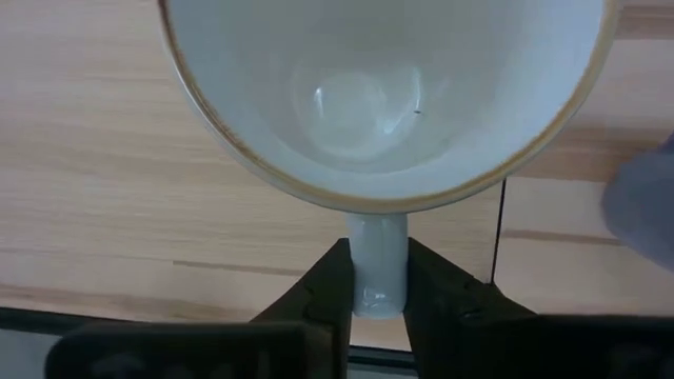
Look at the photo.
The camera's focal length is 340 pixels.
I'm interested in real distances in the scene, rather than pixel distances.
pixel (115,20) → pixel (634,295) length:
37.1 centimetres.
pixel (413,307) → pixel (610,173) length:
19.2 centimetres.
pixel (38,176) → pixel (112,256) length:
7.1 centimetres.
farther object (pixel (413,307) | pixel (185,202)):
Pixel (185,202).
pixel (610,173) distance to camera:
20.6 centimetres.
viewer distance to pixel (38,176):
22.5 centimetres.
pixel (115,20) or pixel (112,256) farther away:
Pixel (112,256).
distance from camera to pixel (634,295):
22.6 centimetres.
